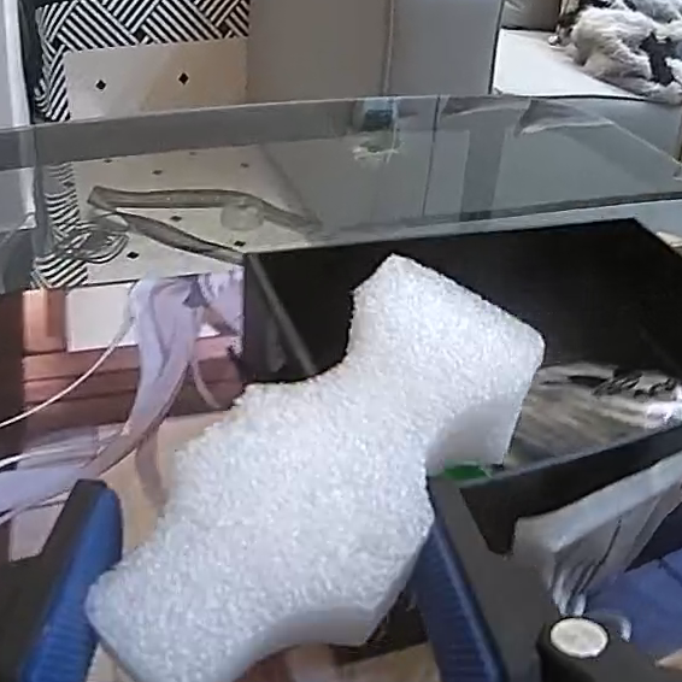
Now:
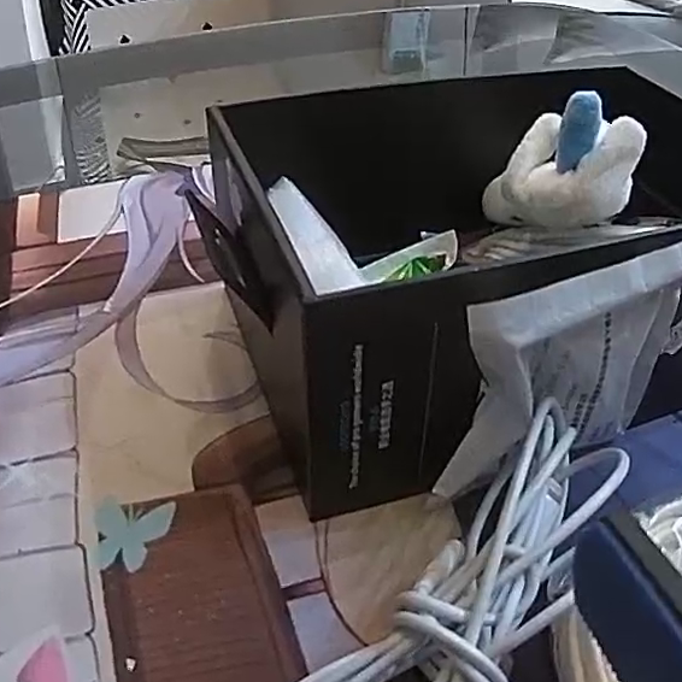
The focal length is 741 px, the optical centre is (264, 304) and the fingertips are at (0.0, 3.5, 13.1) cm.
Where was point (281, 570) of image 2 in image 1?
out of view
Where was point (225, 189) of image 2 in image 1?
[261, 342]
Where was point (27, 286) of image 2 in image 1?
[41, 398]
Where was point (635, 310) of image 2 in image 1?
[650, 502]
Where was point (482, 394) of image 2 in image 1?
[512, 575]
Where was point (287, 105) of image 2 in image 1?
[317, 255]
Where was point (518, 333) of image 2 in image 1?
[556, 538]
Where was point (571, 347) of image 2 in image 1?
[597, 537]
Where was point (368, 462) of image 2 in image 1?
[393, 618]
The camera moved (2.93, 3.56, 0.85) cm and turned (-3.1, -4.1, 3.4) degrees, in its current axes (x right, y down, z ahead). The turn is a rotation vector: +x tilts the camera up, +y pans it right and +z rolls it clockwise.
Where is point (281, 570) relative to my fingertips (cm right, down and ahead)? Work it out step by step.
Match in image 1: out of view, so can't triangulate
Depth by eye ≈ 18.4 cm
Right of the camera ≈ 0.4 cm
Down from the camera ≈ 6.9 cm
Offset = (right, down, depth) - fingertips = (0.4, 6.9, 18.4) - (0.0, 3.5, 13.1) = (0.4, 3.4, 5.3) cm
Between the fingers? no
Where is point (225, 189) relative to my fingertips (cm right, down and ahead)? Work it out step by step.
Match in image 1: (261, 342)
Lens distortion: small
With the camera's turn undone = (261, 342) rotated by (3.1, 4.1, -3.4) degrees = (315, 300)
Parallax in y = 300 - 189 = 111 px
Pixels from centre = 300 - 304 = -4 px
Depth = (focal length * move down - pixels from centre * move ahead) / parallax = (741 * 3.56 - (-4) * 0.85) / 111 = (2637.96 - (-3.4)) / 111 = 2641.36 / 111 = 23.8 cm
Right of the camera = (x - centre x) * depth / focal length = (225 - 264) * 23.8 / 741 = -1.3 cm
Down from the camera = (y - centre y) * depth / focal length = (189 - 304) * 23.8 / 741 = -3.7 cm
Offset = (right, down, depth) - fingertips = (-1.3, -3.7, 23.8) - (0.0, 3.5, 13.1) = (-1.3, -7.2, 10.7) cm
Between the fingers? no
